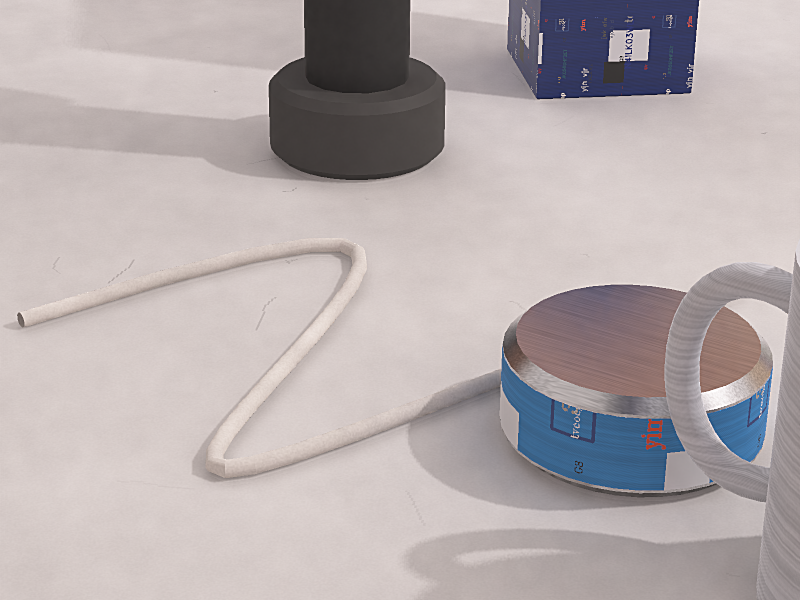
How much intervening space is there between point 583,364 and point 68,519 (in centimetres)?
16.2

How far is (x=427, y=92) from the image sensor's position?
77.0cm

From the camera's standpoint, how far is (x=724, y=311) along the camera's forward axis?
1.907 feet

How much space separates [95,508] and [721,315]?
0.208 m

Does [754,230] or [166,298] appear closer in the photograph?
[166,298]

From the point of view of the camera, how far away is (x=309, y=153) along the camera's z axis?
0.766 meters

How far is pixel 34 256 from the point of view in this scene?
69.7 centimetres

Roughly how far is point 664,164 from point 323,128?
0.153 metres

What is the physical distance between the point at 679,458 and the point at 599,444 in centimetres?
2.4

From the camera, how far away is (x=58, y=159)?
0.788m

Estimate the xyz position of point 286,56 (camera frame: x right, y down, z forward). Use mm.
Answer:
(-58, -125, 918)

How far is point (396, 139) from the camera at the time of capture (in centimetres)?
76.2

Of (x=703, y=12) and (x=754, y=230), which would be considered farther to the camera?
(x=703, y=12)

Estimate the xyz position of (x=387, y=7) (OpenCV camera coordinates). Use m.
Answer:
(-0.005, -0.123, 0.753)

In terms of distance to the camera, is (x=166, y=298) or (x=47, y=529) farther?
(x=166, y=298)

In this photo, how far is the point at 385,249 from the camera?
706 mm

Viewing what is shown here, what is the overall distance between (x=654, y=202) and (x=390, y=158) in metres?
0.114

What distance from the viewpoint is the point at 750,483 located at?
1.651ft

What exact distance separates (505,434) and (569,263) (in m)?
0.143

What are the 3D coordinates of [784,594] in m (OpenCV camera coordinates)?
(0.103, 0.079, 0.476)

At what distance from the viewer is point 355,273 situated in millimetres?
673

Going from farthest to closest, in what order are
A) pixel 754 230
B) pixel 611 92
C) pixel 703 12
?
1. pixel 703 12
2. pixel 611 92
3. pixel 754 230

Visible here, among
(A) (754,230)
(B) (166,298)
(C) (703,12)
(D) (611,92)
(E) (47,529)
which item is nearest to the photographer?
(E) (47,529)
